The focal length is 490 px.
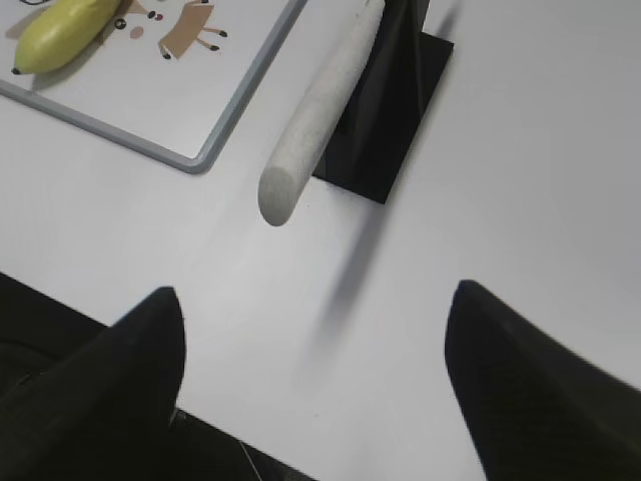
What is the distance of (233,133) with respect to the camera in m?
0.38

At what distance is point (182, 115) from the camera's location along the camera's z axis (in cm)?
38.2

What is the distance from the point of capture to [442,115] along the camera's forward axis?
387 millimetres

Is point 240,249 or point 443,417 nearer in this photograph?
point 443,417

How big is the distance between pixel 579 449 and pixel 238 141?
341 millimetres

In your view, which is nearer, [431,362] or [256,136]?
[431,362]

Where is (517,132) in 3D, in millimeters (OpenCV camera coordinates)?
(150, -69, 382)

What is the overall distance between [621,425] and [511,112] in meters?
0.36

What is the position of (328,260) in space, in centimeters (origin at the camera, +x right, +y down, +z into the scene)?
(0.4, 2.7, 34.9)

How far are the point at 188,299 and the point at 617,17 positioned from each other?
41.5cm

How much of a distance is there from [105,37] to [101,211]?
0.15 m

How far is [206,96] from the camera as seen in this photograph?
38.7cm

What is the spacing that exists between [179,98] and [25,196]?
13.4 cm

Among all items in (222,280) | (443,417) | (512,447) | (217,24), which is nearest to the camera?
(512,447)

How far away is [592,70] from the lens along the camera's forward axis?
0.40m

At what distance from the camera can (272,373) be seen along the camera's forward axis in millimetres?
323

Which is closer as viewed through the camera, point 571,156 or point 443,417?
point 443,417

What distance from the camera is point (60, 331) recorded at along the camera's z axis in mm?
336

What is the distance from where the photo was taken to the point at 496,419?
95mm

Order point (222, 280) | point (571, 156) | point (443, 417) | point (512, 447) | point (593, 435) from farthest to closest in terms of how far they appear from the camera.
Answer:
point (571, 156) > point (222, 280) > point (443, 417) > point (512, 447) > point (593, 435)

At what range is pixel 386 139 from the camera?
0.37 m

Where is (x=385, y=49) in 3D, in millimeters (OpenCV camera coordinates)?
(35, -96, 274)
